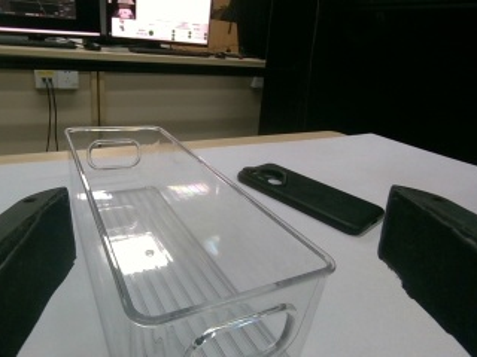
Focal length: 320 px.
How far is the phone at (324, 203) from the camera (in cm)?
36.4
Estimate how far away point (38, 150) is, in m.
1.443
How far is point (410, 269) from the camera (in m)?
0.080
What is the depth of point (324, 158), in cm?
54.0
